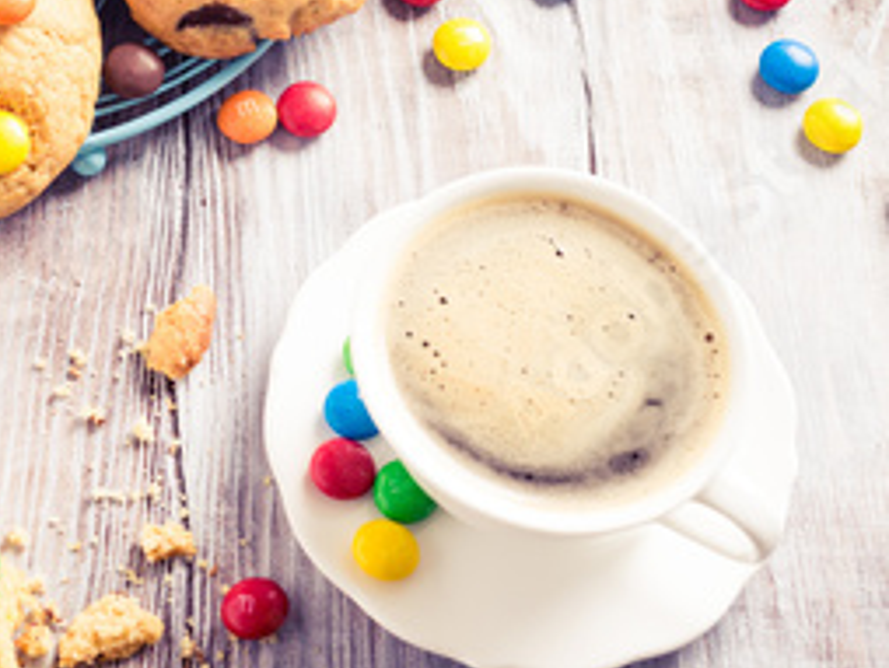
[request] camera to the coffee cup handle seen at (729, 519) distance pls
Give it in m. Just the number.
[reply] 0.522
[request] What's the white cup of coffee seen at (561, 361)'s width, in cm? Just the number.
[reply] 7.7
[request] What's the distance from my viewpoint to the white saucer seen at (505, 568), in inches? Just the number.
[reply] 21.5
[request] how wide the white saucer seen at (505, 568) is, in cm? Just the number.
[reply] 10.7
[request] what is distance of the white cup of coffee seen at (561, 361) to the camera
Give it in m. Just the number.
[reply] 0.528
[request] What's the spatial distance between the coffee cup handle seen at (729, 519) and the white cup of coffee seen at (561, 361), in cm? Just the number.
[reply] 4.7
